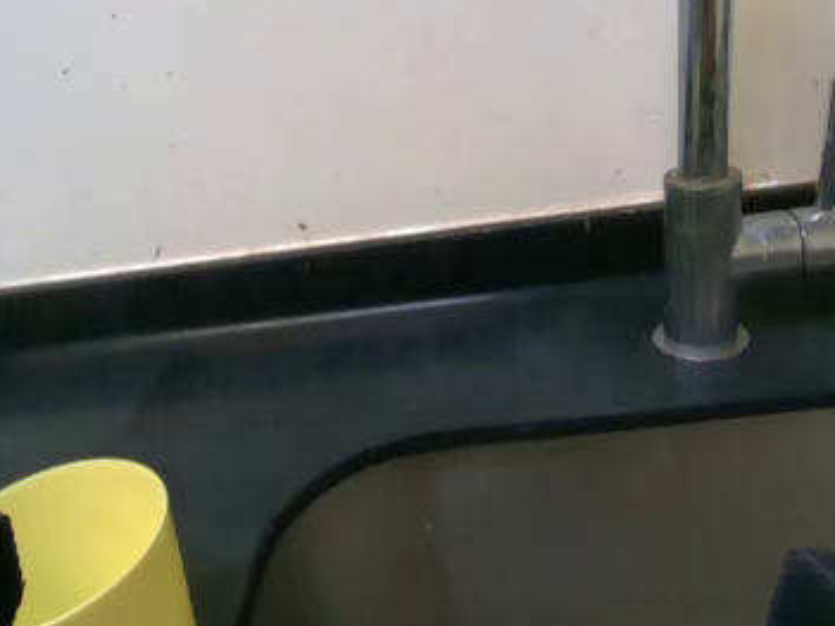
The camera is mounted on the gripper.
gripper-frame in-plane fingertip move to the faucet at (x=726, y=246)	15.4 centimetres to the right; 7.8 centimetres down.
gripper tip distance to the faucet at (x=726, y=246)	32.3 centimetres.
